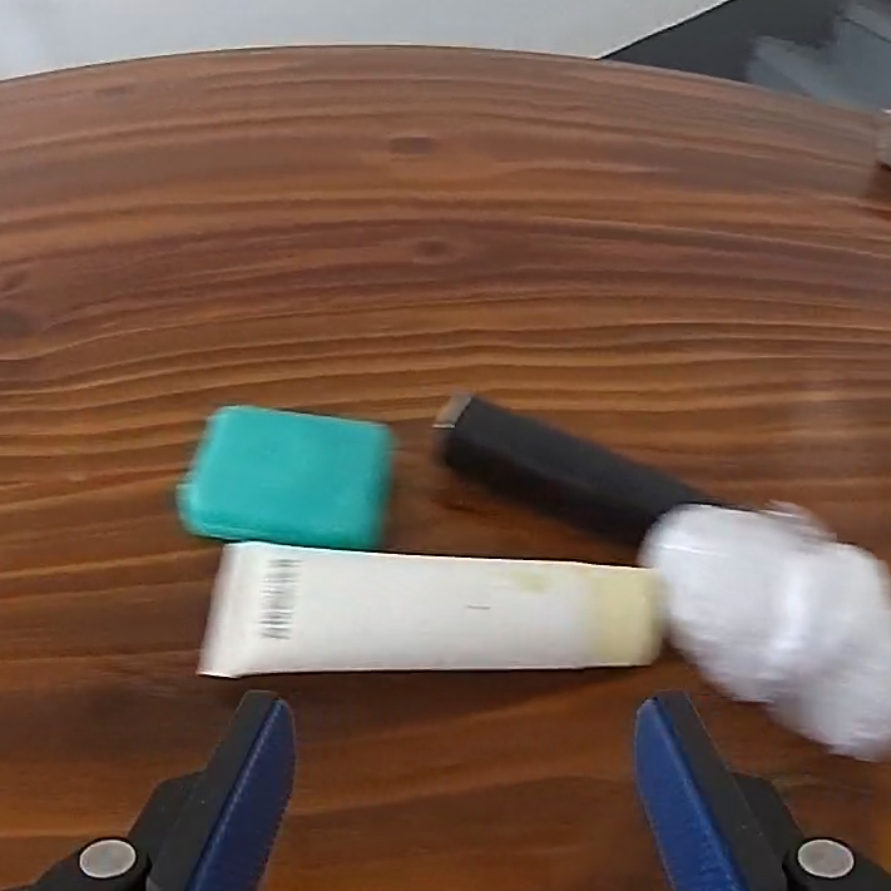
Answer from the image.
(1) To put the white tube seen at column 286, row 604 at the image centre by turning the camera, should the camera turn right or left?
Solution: Left.
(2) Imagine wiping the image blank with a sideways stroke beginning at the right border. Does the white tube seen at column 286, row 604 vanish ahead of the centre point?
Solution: No.
